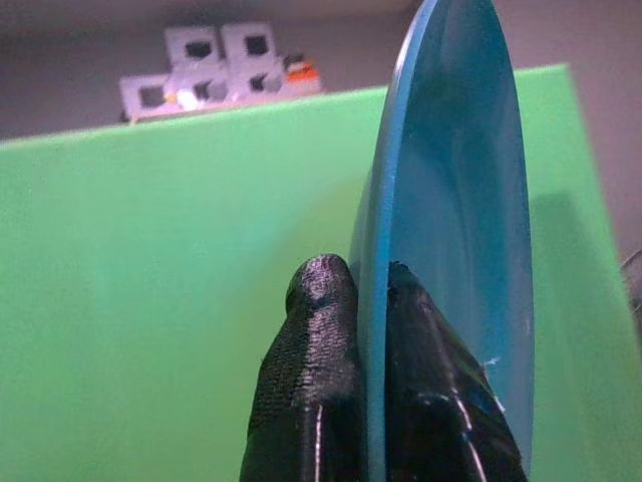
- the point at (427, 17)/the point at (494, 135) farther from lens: the point at (494, 135)
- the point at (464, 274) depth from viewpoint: 0.196 meters
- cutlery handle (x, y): not in the image
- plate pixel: (451, 242)
